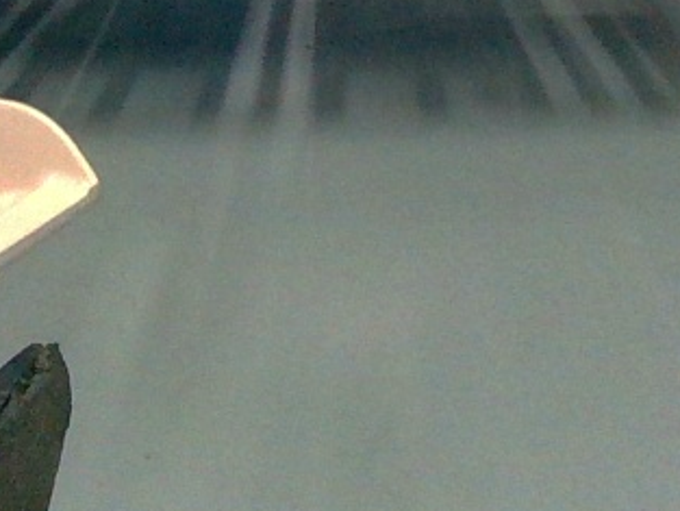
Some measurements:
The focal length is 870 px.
Query: how far apart the spot at pixel (1,240) and the spot at pixel (14,392)
(A) 175 mm (B) 347 mm (C) 88 mm (D) 688 mm
Result: A
Query: Give me the depth of the spot at pixel (589,88).
(A) 2079 mm (B) 3221 mm (C) 1342 mm (D) 4990 mm
Result: C
Query: Could you work out the distance between the spot at pixel (24,414) and the spot at pixel (46,451) in millimetres?
Result: 10 mm.
Query: Depth of the spot at pixel (48,157) from the viewer?
(A) 282 mm (B) 185 mm
Result: A
Query: Relative to the camera, is the spot at pixel (24,414) nearer than the spot at pixel (1,240)?
(A) Yes (B) No
Result: A
Query: what depth is the spot at pixel (16,435) at
(A) 87 mm (B) 132 mm
Result: A
Query: The spot at pixel (46,451) — depth?
(A) 11 mm (B) 23 mm (C) 47 mm (D) 96 mm
Result: D
Query: Work out how far the spot at pixel (14,392) is from the camera's viewpoint.
(A) 46 mm (B) 89 mm
Result: B
